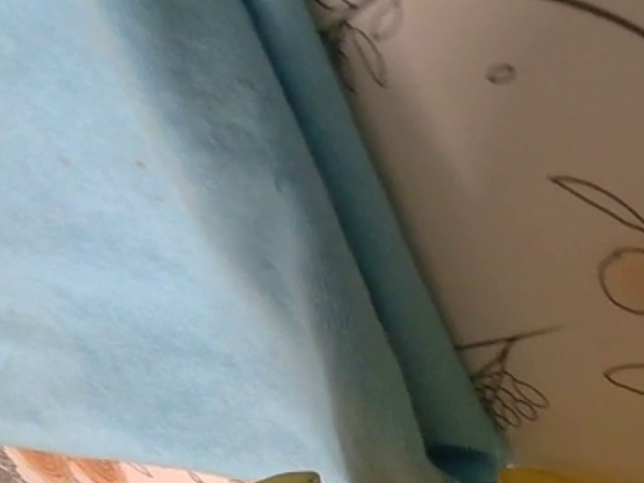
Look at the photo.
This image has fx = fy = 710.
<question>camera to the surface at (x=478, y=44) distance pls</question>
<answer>3 inches</answer>
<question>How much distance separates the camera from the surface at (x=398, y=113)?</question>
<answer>3 inches</answer>
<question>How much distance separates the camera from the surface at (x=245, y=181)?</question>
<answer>3 inches</answer>
